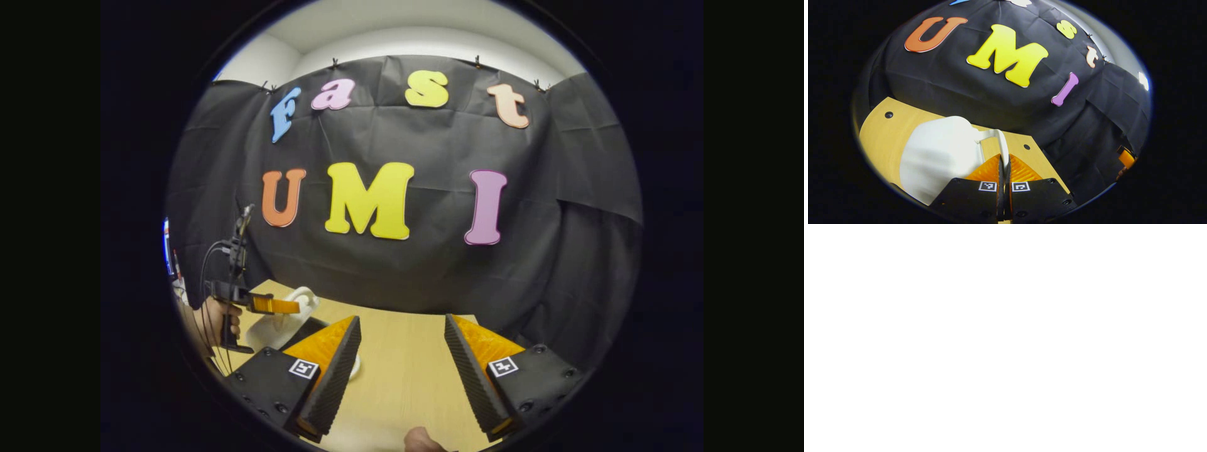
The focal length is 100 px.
- Find the distance between point (1023, 87) and the camera.
[A] 51.7 centimeters
[B] 101.3 centimeters
- A
- What's the depth to point (1064, 127)?
[A] 74.5 centimeters
[B] 278.3 centimeters
[C] 143.9 centimeters
- A
- Please report the distance between the lens and point (1053, 52).
[A] 44.3 centimeters
[B] 70.8 centimeters
[C] 113.2 centimeters
- A
- How far into the scene is point (1064, 96), counting from the camera?
[A] 21.5 centimeters
[B] 36.9 centimeters
[C] 12.5 centimeters
[D] 63.4 centimeters
- D
- Compare point (965, 102) with point (1012, 103): which one is closer to the camera?
[A] point (1012, 103)
[B] point (965, 102)
- B
- how far is it point (1023, 87) to point (965, 102)
[A] 16.6 centimeters
[B] 31.1 centimeters
[C] 109.8 centimeters
[D] 58.5 centimeters
- B
- how far between point (1053, 52) and point (1064, 127)
[A] 65.7 centimeters
[B] 31.5 centimeters
- A
- Depth reading at point (935, 81)?
[A] 20.8 centimeters
[B] 59.2 centimeters
[C] 35.0 centimeters
- C
